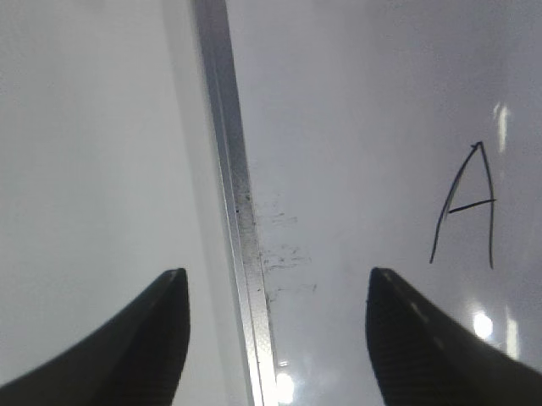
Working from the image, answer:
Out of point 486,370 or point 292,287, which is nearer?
point 486,370

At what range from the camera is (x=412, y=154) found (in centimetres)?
26.0

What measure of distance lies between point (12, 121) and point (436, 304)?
280 millimetres

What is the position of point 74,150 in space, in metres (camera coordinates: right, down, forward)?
(-0.104, -0.021, 0.222)

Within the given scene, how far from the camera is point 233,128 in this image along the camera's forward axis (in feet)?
0.77

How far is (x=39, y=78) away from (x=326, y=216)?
17.3cm

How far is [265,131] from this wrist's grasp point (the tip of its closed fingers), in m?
0.13

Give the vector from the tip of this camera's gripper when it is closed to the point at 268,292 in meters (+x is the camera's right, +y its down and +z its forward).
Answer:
(-0.004, 0.032, 0.139)

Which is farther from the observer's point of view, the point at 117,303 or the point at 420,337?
the point at 117,303

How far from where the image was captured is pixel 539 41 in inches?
10.30

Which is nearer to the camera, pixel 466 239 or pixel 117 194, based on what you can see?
pixel 117 194

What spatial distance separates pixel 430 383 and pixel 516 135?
0.806ft

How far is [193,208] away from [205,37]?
0.310 feet

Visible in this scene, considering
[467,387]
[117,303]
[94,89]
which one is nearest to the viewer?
[467,387]

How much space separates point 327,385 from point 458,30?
0.786 ft

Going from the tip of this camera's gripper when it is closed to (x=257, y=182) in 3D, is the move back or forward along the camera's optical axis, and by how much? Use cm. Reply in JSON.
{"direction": "forward", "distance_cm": 12.2}

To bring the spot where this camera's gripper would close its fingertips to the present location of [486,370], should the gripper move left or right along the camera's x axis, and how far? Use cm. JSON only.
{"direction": "right", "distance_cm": 3.4}

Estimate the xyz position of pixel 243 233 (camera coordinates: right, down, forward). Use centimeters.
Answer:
(-1.6, 2.6, 24.8)

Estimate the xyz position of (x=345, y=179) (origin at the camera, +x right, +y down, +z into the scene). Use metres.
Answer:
(0.046, -0.006, 0.254)

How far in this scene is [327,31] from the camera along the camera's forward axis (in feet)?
0.76

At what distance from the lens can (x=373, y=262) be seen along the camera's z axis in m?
0.27

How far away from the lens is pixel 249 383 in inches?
10.71

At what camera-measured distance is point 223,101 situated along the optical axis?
0.751 feet

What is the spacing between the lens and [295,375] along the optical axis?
0.28 m

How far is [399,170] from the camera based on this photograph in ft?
0.85

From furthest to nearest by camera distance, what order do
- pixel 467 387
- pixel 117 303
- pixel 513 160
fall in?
1. pixel 513 160
2. pixel 117 303
3. pixel 467 387

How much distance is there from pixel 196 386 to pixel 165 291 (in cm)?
19.6
